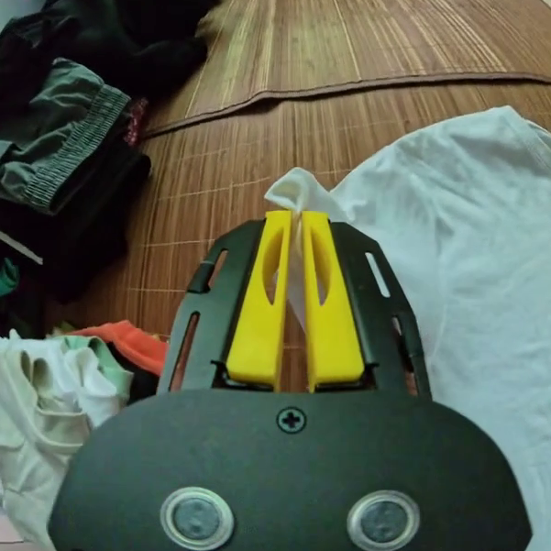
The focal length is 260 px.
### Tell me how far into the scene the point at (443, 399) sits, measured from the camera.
~22.4 cm.

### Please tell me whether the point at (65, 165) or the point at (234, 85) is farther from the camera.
The point at (234, 85).

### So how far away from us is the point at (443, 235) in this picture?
~24.6 cm.

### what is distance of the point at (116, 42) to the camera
~30.9 cm.

